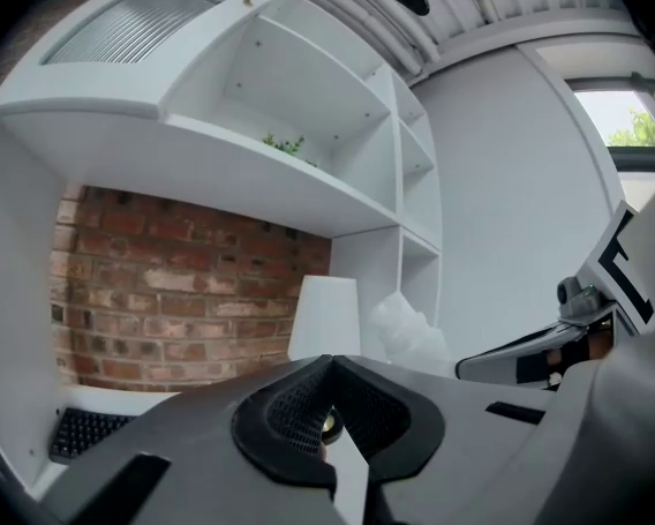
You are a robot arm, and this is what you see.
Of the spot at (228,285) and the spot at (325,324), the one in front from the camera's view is the spot at (325,324).
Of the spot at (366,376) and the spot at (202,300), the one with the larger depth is the spot at (202,300).
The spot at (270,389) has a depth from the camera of 6 cm.
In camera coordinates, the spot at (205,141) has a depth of 14 cm.
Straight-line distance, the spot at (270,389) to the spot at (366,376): 5 cm.
